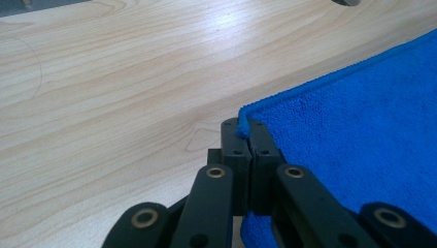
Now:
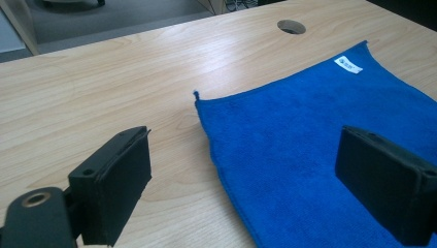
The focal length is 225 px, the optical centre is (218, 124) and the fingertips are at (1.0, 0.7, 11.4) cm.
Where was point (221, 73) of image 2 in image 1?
[247, 63]
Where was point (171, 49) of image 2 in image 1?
[181, 19]
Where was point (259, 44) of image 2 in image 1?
[298, 19]
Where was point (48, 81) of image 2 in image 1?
[5, 62]
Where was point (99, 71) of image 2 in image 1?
[78, 51]
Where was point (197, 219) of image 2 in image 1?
out of view
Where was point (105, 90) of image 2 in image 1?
[86, 81]
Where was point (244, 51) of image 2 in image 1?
[279, 28]
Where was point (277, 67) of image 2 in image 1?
[324, 57]
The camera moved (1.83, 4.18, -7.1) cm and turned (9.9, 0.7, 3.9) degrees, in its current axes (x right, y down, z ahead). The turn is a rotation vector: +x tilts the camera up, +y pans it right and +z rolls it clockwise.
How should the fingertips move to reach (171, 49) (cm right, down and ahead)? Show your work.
Same point in image 1: (181, 19)
Lens distortion: small
Without the rotation = (181, 19) rotated by (-9.9, -0.7, -3.9) degrees = (175, 66)
Parallax in y = 66 - 49 = 17 px
Pixels from centre = 66 - 124 = -58 px
Depth = (focal length · move down - pixels from centre · move ahead) / parallax = (225 · 4.18 - (-58) · (-7.1)) / 17 = (940.5 - 411.8) / 17 = 528.7 / 17 = 31.1 cm
Right of the camera = (x - centre x) · depth / focal length = (171 - 218) · 31.1 / 225 = -6.5 cm
Down from the camera = (y - centre y) · depth / focal length = (49 - 124) · 31.1 / 225 = -10.4 cm
From the fingertips = (right, down, depth) - fingertips = (-6.5, -10.4, 31.1) - (1.0, 0.7, 11.4) = (-7.5, -11.1, 19.7) cm
Between the fingers? no
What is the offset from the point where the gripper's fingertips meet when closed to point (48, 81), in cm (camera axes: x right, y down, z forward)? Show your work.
Same point in image 1: (5, 62)
Lens distortion: small
Without the rotation = (5, 62) rotated by (-9.9, -0.7, -3.9) degrees = (3, 116)
Parallax in x = 3 - 48 = -45 px
Pixels from centre = 3 - 218 = -215 px
Depth = (focal length · move right - pixels from centre · move ahead) / parallax = (225 · 1.83 - (-215) · (-7.1)) / (-45) = (411.75 - 1526.5) / (-45) = -1114.75 / (-45) = 24.8 cm
Right of the camera ≈ -19.0 cm
Down from the camera ≈ -4.8 cm
From the fingertips = (right, down, depth) - fingertips = (-19.0, -4.8, 24.8) - (1.0, 0.7, 11.4) = (-20.0, -5.5, 13.4) cm
Between the fingers? no
